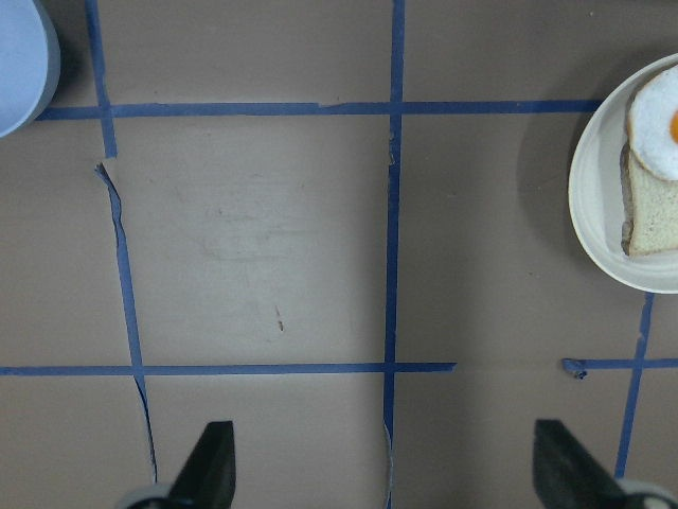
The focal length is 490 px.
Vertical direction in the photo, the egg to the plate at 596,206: down.
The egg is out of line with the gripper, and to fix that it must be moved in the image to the left.
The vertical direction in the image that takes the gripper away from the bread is down.
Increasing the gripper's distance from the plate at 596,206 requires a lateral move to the left.
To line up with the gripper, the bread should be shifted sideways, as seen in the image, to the left.
